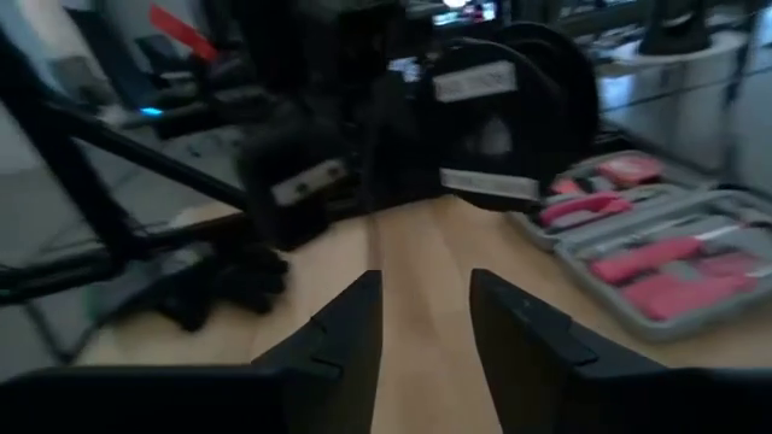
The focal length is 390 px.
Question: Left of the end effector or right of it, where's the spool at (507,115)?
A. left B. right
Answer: B

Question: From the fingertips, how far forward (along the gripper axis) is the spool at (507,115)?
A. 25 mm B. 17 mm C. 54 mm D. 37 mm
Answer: C

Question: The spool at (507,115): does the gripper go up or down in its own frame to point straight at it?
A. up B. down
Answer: A

